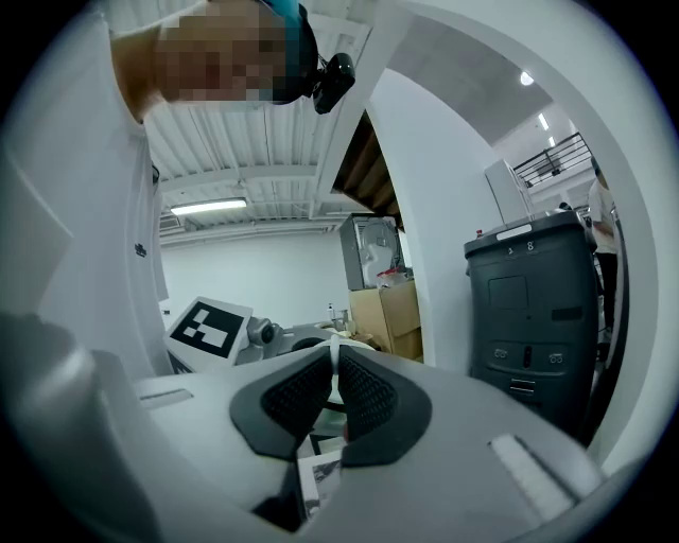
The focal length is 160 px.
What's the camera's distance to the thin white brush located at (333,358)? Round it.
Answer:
10 centimeters
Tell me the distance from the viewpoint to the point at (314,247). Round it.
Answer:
388 centimeters
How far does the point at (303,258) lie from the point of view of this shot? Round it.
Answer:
379 centimeters
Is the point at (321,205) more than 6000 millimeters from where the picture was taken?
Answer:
No
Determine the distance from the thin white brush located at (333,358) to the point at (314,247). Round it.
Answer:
388 centimeters
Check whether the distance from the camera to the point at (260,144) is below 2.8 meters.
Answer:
Yes
